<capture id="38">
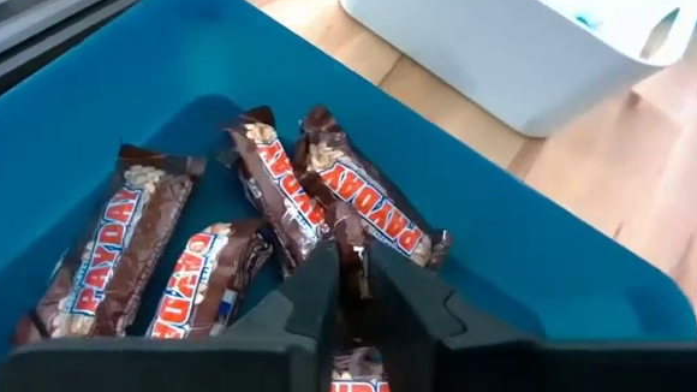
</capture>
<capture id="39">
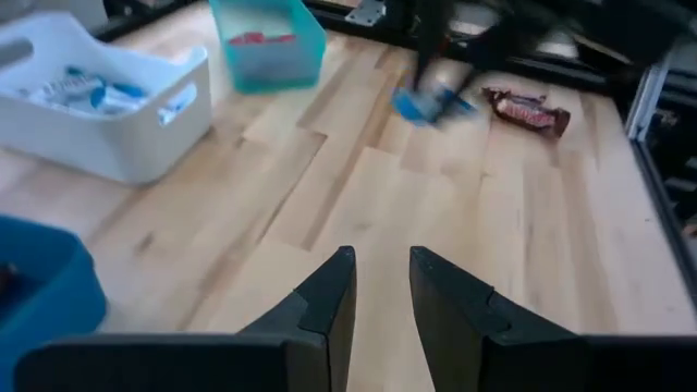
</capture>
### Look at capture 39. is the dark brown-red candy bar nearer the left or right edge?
right

